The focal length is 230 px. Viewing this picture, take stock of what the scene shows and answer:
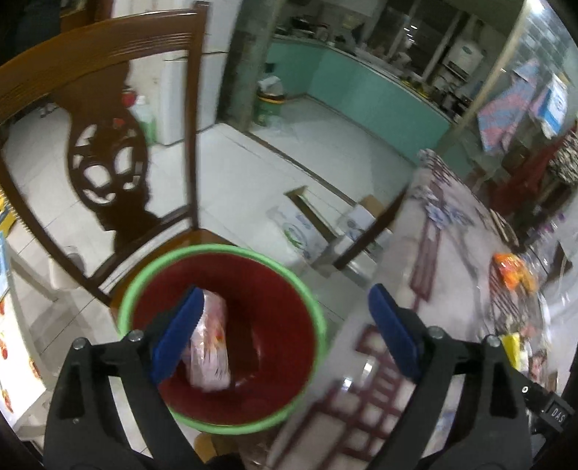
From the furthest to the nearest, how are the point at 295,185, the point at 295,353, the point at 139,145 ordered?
1. the point at 295,185
2. the point at 139,145
3. the point at 295,353

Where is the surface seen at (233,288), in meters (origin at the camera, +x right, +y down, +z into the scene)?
(-0.087, 0.085, 0.342)

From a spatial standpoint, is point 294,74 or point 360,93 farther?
point 360,93

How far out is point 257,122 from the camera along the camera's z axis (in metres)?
1.74

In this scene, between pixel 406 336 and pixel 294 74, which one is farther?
pixel 294 74

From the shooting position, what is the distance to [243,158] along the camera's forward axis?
1442 millimetres

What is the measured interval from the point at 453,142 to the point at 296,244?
40.04 inches

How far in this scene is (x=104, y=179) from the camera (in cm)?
99.6

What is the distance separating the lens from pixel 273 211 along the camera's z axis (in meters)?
1.26

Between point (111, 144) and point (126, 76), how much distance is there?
114 millimetres

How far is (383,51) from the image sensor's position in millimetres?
2026

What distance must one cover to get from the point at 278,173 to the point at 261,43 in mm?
923

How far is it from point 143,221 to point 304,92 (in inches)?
104.10

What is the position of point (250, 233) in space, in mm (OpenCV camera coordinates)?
(-197, -9, 1140)

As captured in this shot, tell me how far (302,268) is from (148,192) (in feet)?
2.76

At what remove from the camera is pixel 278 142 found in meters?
1.67

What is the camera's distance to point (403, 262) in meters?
0.28

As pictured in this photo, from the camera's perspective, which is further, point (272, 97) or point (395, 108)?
point (395, 108)

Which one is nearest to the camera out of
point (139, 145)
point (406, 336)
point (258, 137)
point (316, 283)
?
point (406, 336)

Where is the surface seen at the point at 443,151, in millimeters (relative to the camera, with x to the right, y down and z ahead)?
(832, -438, 957)

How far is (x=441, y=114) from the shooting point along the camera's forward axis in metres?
1.78

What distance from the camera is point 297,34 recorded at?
1.50 metres

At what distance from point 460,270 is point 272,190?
116.0 cm
